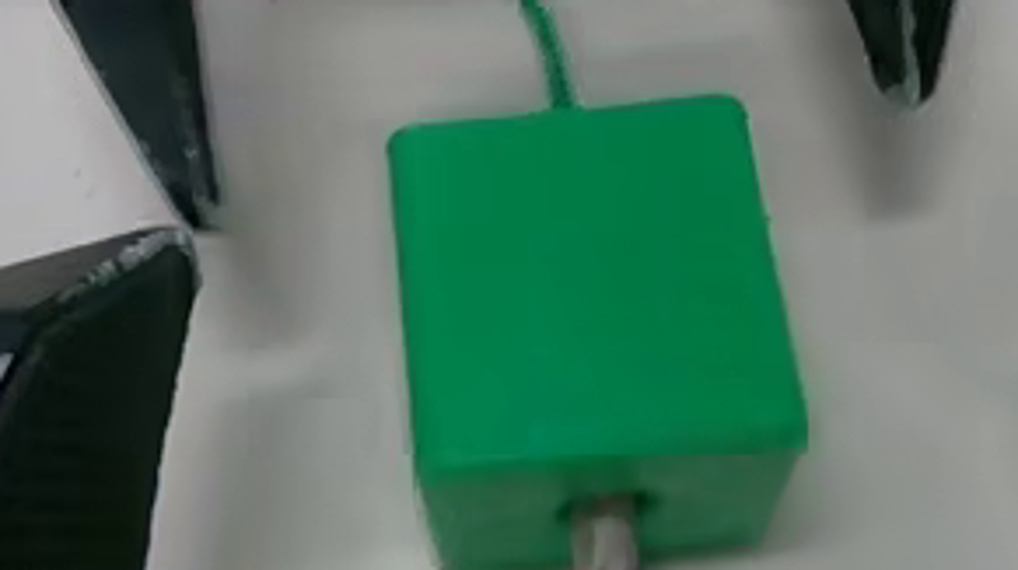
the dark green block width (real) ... 1 inch
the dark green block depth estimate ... 4 inches
